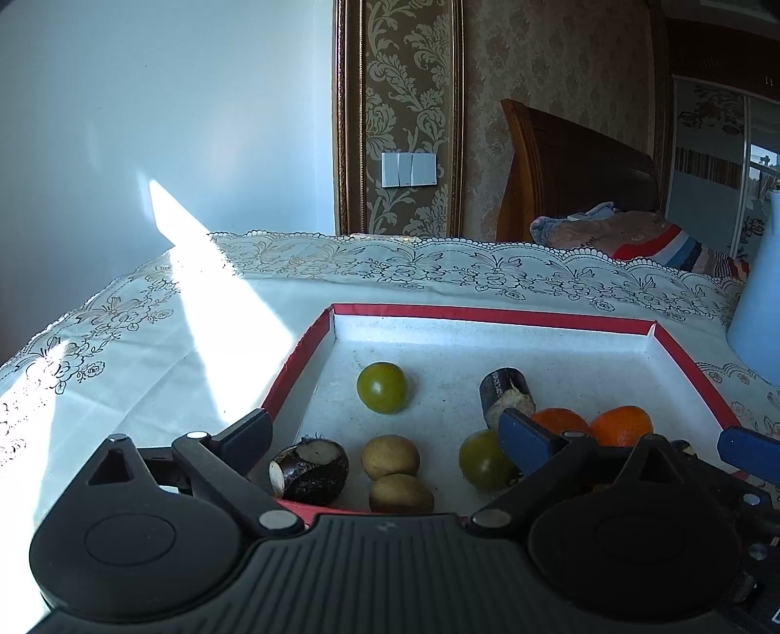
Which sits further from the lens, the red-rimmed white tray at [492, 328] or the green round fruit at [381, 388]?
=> The red-rimmed white tray.
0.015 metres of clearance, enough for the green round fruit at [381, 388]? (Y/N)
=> N.
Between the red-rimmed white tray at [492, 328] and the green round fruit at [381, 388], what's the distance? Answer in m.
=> ~0.124 metres.
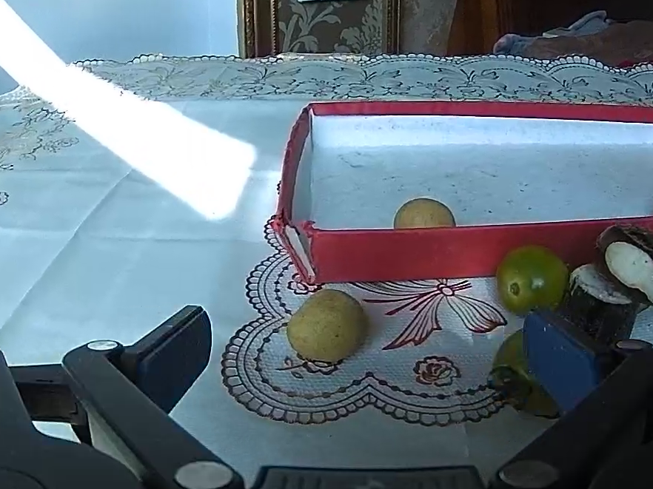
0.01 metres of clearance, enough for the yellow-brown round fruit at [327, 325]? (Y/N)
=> N.
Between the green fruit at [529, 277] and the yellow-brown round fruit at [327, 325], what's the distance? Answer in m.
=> ~0.090 metres.
